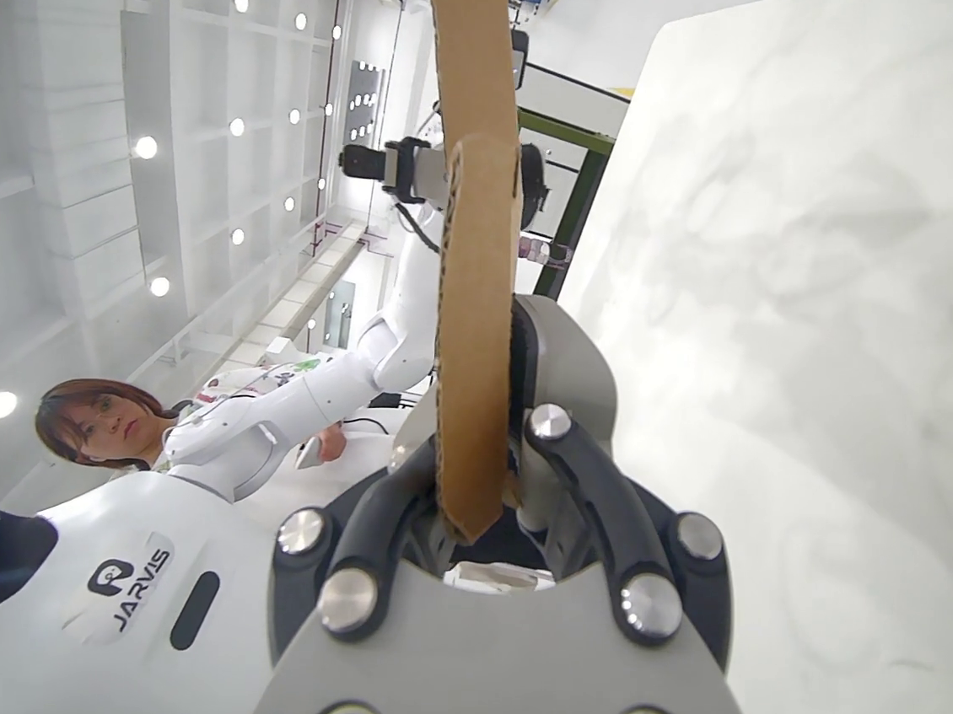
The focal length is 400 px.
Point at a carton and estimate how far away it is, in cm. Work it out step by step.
Location: (473, 276)
Edges: (441, 256), (517, 254)
Size in the image = √((517 - 441)² + (256 - 254)²) = 76 px
Actual size ≈ 1.7 cm
Depth = focal length × actual size / size in the image = 400 × 1.7 / 76 = 8.9 cm
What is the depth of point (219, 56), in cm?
449.5
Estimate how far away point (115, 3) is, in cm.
333.0
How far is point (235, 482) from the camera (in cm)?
53.5
